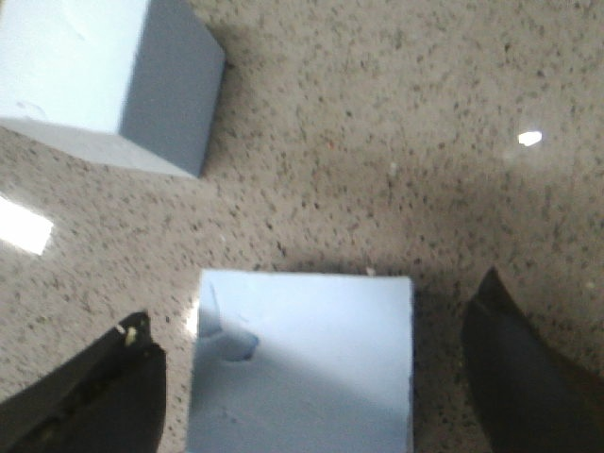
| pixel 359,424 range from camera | 12 cm. |
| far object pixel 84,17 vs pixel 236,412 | Pixel 84,17. |
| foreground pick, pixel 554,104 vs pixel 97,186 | Pixel 554,104. |
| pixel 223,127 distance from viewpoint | 21 cm. |
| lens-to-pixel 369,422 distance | 12 cm. |
